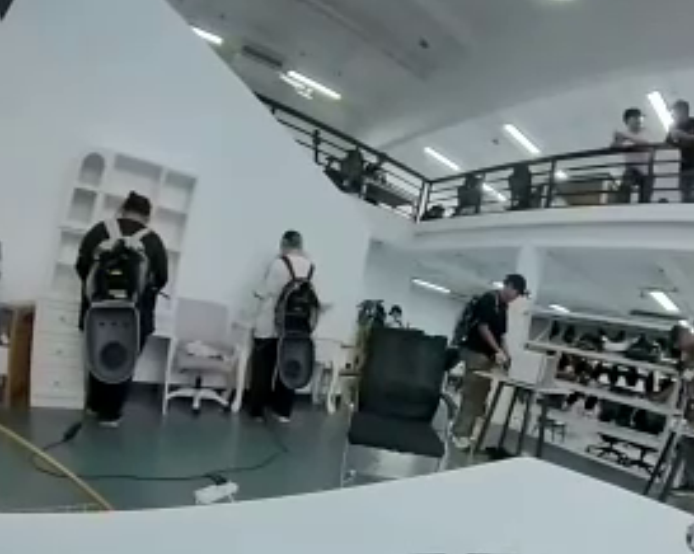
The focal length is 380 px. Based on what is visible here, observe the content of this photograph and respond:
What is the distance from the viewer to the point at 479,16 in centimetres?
514.6

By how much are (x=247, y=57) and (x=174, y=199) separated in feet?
17.921

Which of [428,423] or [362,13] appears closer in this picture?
[428,423]

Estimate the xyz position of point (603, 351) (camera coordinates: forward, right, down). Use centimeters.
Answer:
(345.7, 275.1, 73.2)

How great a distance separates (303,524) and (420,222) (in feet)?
19.587

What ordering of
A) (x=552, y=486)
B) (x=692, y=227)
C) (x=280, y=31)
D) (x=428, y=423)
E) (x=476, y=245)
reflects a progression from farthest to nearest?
(x=280, y=31) > (x=476, y=245) > (x=692, y=227) > (x=428, y=423) > (x=552, y=486)

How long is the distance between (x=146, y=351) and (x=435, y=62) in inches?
245.62

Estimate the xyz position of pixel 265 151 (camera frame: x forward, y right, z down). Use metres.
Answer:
(3.823, -0.799, -1.215)

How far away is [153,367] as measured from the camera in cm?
331.4

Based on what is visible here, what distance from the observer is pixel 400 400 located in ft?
6.960

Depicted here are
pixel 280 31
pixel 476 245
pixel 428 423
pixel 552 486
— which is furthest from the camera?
pixel 280 31

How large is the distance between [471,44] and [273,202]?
439.8cm

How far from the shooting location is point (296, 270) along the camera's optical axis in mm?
3314

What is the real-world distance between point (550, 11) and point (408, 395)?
554.3 cm

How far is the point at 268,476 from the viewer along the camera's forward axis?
207.8 cm

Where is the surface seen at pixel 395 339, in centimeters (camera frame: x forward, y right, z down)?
(223.6, 27.8, 36.4)

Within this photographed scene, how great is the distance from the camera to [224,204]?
11.783 feet

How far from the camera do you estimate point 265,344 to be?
3259 mm

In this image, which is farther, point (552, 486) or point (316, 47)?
point (316, 47)

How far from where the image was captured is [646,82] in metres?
4.379

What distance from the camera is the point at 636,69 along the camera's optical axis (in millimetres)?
3914

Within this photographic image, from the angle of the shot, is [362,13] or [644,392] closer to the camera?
[644,392]

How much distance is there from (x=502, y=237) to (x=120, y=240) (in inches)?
166.00
